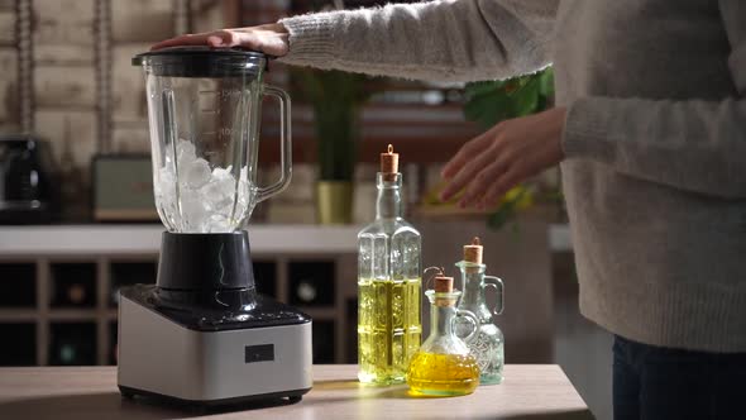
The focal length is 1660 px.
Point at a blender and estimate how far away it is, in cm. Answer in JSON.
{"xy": [209, 242], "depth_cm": 180.9}
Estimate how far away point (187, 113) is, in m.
1.925
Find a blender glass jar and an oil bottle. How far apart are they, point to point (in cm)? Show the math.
Blender glass jar: pixel (209, 135), depth ~ 191.2 cm
Oil bottle: pixel (388, 284), depth ~ 188.8 cm
Offset across the image ~ 26.7 cm
Depth offset = 191.2 - 188.8 = 2.4 cm
Total distance = sqrt(offset across the image**2 + depth offset**2) = sqrt(26.7**2 + 2.4**2) = 26.8 cm
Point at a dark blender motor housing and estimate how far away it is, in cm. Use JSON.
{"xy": [213, 297], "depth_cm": 180.7}
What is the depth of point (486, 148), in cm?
158.0
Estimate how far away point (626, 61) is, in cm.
162.0
